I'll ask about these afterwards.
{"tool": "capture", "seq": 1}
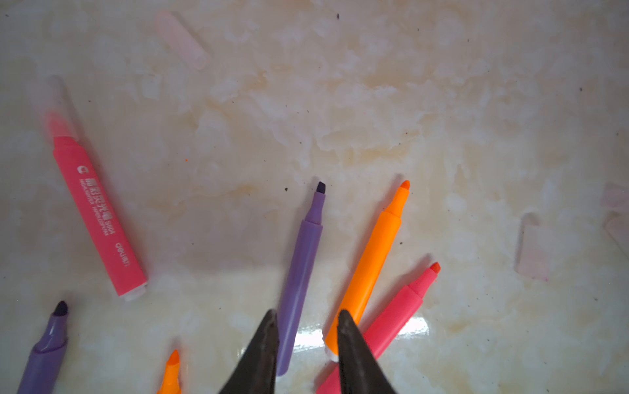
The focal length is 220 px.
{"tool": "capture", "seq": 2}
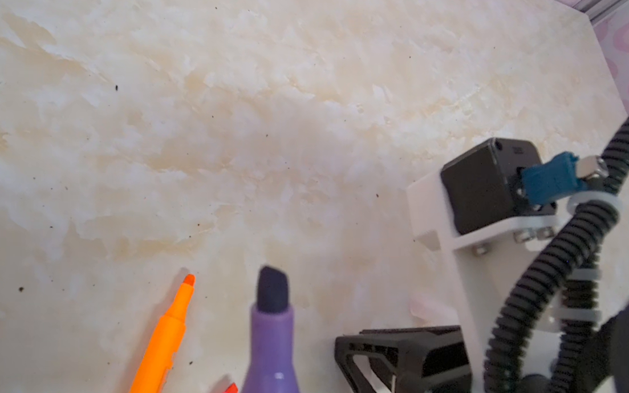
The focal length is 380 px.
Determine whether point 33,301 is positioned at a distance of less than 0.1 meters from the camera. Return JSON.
{"answer": false}
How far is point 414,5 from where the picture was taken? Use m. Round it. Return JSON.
{"answer_m": 0.44}
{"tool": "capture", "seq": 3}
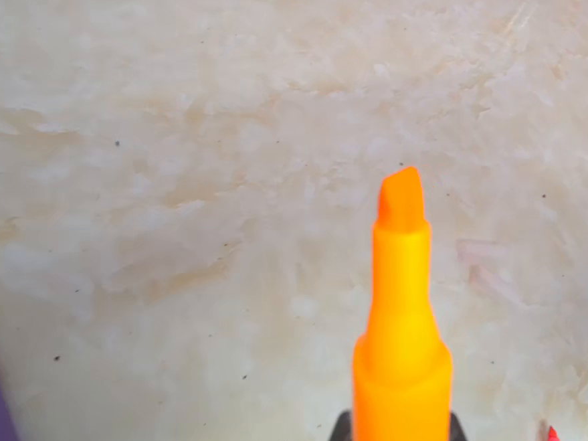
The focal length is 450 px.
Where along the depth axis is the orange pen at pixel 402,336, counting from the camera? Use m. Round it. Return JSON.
{"answer_m": 0.06}
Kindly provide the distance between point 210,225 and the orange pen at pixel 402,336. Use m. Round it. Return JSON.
{"answer_m": 0.25}
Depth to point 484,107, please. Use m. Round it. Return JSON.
{"answer_m": 0.40}
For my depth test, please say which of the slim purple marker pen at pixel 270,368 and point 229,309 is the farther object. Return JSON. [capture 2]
{"answer": "point 229,309"}
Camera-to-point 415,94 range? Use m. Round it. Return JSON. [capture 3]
{"answer_m": 0.39}
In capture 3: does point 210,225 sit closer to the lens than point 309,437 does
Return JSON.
{"answer": false}
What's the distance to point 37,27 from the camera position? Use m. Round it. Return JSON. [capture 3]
{"answer_m": 0.35}
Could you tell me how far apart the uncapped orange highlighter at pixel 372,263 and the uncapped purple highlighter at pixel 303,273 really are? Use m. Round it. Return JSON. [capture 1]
{"answer_m": 0.05}
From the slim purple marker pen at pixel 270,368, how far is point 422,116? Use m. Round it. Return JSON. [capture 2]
{"answer_m": 0.34}
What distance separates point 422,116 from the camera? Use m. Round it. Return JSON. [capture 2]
{"answer_m": 0.38}
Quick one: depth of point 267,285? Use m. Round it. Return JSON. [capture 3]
{"answer_m": 0.30}
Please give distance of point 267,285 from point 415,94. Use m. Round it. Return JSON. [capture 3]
{"answer_m": 0.21}
